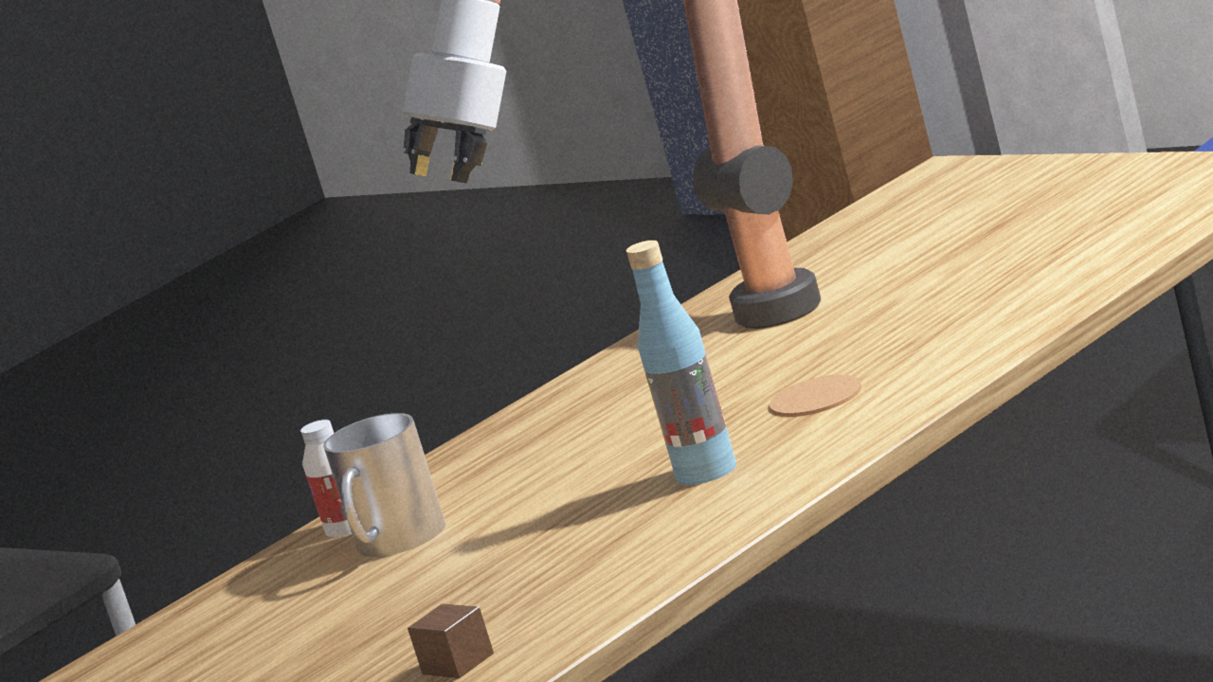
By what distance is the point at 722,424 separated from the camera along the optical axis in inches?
108.19

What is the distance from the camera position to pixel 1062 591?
12.955 feet

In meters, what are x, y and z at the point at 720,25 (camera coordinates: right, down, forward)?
(0.120, -0.332, 3.061)

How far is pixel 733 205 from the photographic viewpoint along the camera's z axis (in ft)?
10.178

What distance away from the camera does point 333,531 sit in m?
2.886

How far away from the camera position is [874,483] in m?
2.682

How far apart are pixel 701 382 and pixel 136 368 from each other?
3.756 m

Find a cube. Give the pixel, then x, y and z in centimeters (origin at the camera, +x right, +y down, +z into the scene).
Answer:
[450,640], at (-13.2, 25.3, 245.9)

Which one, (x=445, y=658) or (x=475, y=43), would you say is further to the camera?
(x=475, y=43)

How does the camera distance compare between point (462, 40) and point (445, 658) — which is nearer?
point (445, 658)

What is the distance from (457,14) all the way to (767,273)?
0.484m

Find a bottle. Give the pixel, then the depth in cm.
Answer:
(678, 375), 271.3 cm

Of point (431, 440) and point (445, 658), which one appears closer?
point (445, 658)

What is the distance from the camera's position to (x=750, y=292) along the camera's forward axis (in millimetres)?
3153

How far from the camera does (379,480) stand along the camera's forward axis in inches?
109.11

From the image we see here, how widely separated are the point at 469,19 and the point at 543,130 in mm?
3930

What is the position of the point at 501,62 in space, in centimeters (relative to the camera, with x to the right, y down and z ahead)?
(-24.4, -65.0, 678.4)

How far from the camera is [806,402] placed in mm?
2867
